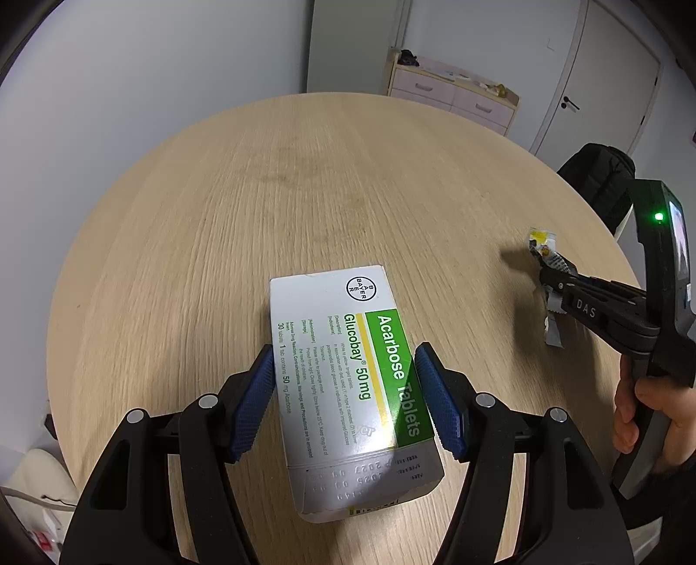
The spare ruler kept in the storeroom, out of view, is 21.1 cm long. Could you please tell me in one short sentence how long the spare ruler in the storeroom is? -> The spare ruler is 21.1 cm long.
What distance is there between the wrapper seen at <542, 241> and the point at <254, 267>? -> 9.8 in
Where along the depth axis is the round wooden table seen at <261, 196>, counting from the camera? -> 9.0 in
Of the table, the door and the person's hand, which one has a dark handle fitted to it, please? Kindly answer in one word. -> Door
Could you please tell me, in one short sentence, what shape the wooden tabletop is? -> The wooden tabletop is round.
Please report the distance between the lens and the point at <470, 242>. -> 8.7 in
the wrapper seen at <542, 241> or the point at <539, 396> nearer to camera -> the point at <539, 396>
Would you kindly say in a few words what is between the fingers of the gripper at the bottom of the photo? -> A white and green medicine box.
